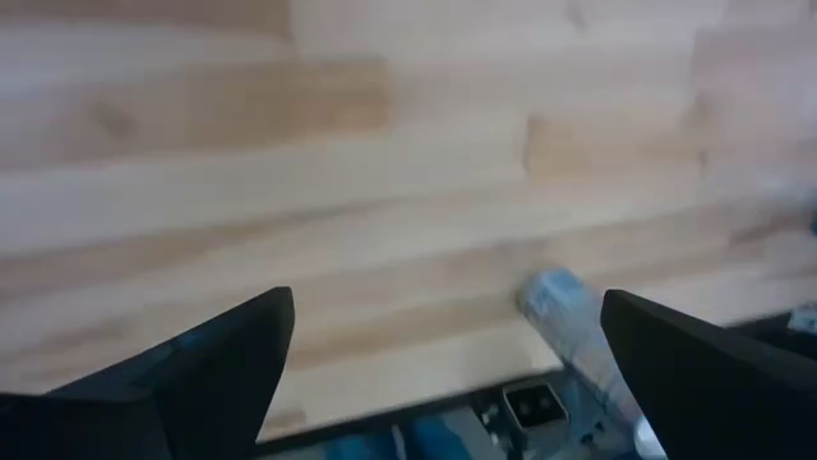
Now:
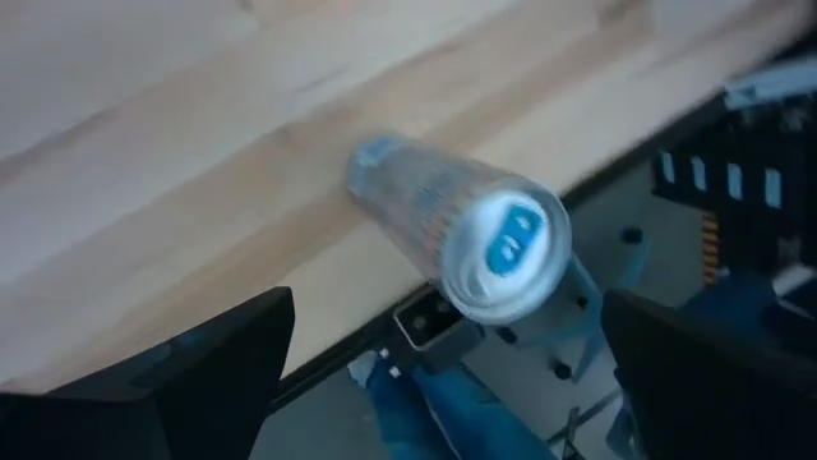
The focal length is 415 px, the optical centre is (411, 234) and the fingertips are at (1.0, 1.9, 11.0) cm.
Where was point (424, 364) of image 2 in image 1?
[515, 443]
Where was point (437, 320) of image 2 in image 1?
[537, 411]
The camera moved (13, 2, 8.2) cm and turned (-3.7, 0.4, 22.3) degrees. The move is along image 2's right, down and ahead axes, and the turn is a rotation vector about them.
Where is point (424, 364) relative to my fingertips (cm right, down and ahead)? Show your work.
In image 1: (515, 443)
Lens distortion: small
Without the rotation = (515, 443) rotated by (3.7, -0.4, -22.3) degrees = (574, 358)
Disparity in x = 574 - 424 = 150 px
Pixels from centre = 574 - 411 = 163 px
Depth = (focal length · move right - pixels from centre · move ahead) / disparity = (415 · 13 - 163 · 8.2) / 150 = (5395 - 1336.6) / 150 = 4058.4 / 150 = 27.1 cm
Right of the camera = (x - centre x) · depth / focal length = (424 - 411) · 27.1 / 415 = 0.8 cm
Down from the camera = (y - centre y) · depth / focal length = (364 - 234) · 27.1 / 415 = 8.5 cm
Offset = (right, down, depth) - fingertips = (0.8, 8.5, 27.1) - (1.0, 1.9, 11.0) = (-0.2, 6.6, 16.1) cm
Would the fingertips close on that exact spot? no
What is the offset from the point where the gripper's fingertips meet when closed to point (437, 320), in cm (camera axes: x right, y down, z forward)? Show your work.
In image 1: (537, 411)
Lens distortion: small
Without the rotation = (537, 411) rotated by (3.7, -0.4, -22.3) degrees = (583, 322)
Disparity in x = 583 - 437 = 146 px
Pixels from centre = 583 - 411 = 172 px
Depth = (focal length · move right - pixels from centre · move ahead) / disparity = (415 · 13 - 172 · 8.2) / 146 = (5395 - 1410.4) / 146 = 3984.6 / 146 = 27.3 cm
Right of the camera = (x - centre x) · depth / focal length = (437 - 411) · 27.3 / 415 = 1.7 cm
Down from the camera = (y - centre y) · depth / focal length = (320 - 234) · 27.3 / 415 = 5.7 cm
Offset = (right, down, depth) - fingertips = (1.7, 5.7, 27.3) - (1.0, 1.9, 11.0) = (0.7, 3.8, 16.3) cm
Would the fingertips close on that exact spot? no
